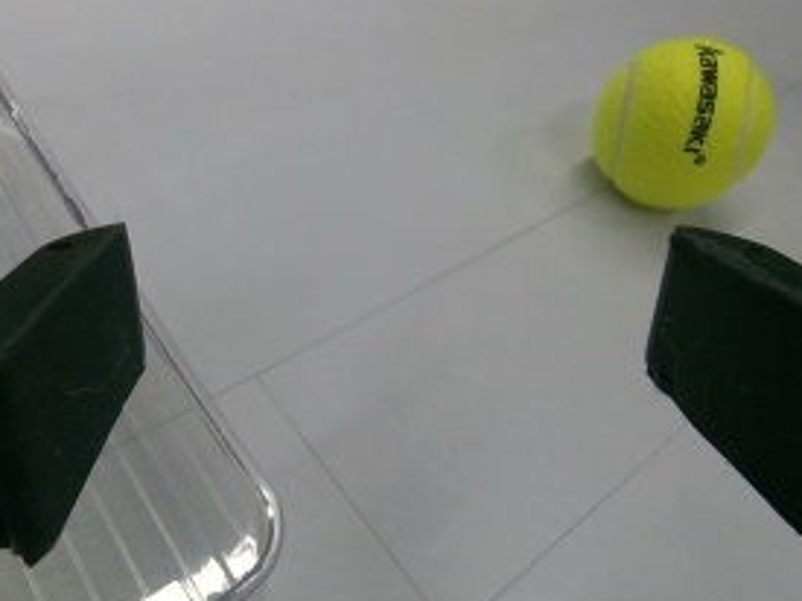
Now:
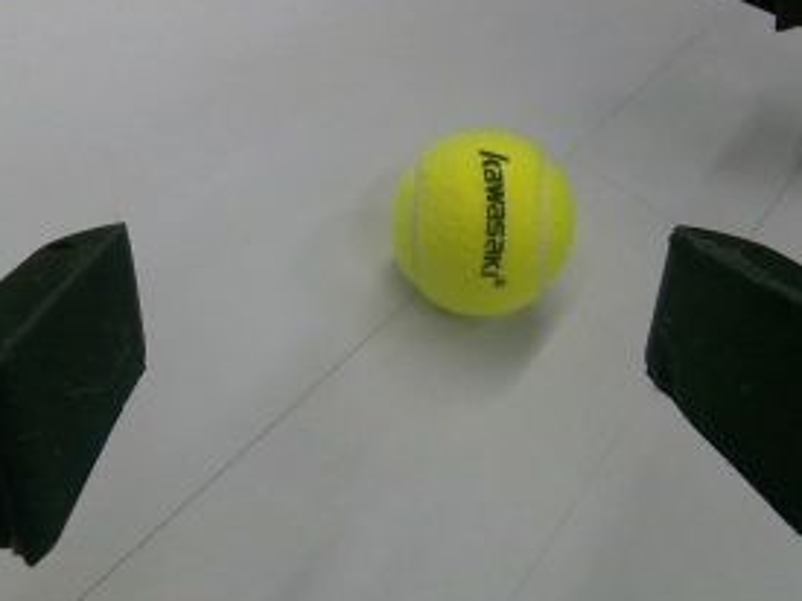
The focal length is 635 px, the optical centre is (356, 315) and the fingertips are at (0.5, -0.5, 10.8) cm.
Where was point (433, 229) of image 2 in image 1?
[645, 106]
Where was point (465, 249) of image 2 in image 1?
[675, 122]
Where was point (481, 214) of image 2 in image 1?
[694, 93]
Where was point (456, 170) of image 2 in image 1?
[673, 56]
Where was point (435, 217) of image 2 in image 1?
[649, 95]
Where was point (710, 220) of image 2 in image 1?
out of view
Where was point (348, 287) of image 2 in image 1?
[542, 174]
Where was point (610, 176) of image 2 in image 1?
[787, 137]
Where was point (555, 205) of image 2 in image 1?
[761, 98]
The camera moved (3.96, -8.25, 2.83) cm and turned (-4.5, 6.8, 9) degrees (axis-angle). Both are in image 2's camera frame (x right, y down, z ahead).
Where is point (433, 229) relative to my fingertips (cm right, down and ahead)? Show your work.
Match in image 1: (645, 106)
Lens distortion: small
Corrected for the turn = (645, 106) rotated by (4.5, -6.8, -9) degrees = (527, 23)
Parallax in y = 23 - 229 = -206 px
Pixels from centre = 23 - 315 = -292 px
Depth = (focal length * move down - pixels from centre * move ahead) / parallax = (635 * (-8.25) - (-292) * 2.83) / (-206) = (-5238.75 - (-826.36)) / (-206) = -4412.39 / (-206) = 21.4 cm
Right of the camera = (x - centre x) * depth / focal length = (433 - 356) * 21.4 / 635 = 2.6 cm
Down from the camera = (y - centre y) * depth / focal length = (229 - 315) * 21.4 / 635 = -2.9 cm
Offset = (right, down, depth) - fingertips = (2.6, -2.9, 21.4) - (0.5, -0.5, 10.8) = (2.1, -2.4, 10.6) cm
If I closed now, would that point be between the fingertips? no
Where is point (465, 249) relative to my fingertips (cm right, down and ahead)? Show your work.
Match in image 1: (675, 122)
Lens distortion: small
Corrected for the turn = (675, 122) rotated by (4.5, -6.8, -9) degrees = (557, 36)
Parallax in y = 36 - 249 = -213 px
Pixels from centre = 36 - 315 = -279 px
Depth = (focal length * move down - pixels from centre * move ahead) / parallax = (635 * (-8.25) - (-279) * 2.83) / (-213) = (-5238.75 - (-789.57)) / (-213) = -4449.18 / (-213) = 20.9 cm
Right of the camera = (x - centre x) * depth / focal length = (465 - 356) * 20.9 / 635 = 3.6 cm
Down from the camera = (y - centre y) * depth / focal length = (249 - 315) * 20.9 / 635 = -2.2 cm
Offset = (right, down, depth) - fingertips = (3.6, -2.2, 20.9) - (0.5, -0.5, 10.8) = (3.1, -1.7, 10.1) cm
If I closed now, would that point be between the fingertips? no
